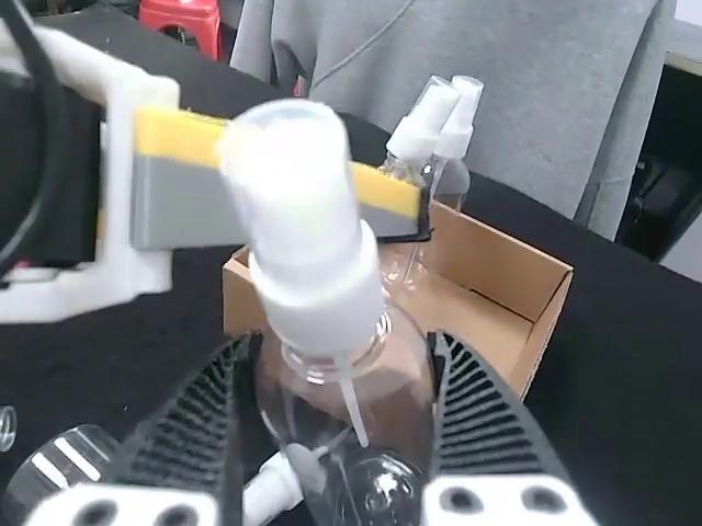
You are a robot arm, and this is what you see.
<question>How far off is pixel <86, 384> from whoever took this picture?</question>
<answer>24.5 centimetres</answer>
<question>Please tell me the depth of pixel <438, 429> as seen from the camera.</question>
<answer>9.2 centimetres</answer>
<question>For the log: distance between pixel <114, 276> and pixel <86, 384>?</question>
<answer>18.2 centimetres</answer>
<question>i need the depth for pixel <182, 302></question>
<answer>29.3 centimetres</answer>
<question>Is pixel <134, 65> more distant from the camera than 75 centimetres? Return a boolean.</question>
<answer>false</answer>
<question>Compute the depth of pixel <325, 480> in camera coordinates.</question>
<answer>11.4 centimetres</answer>
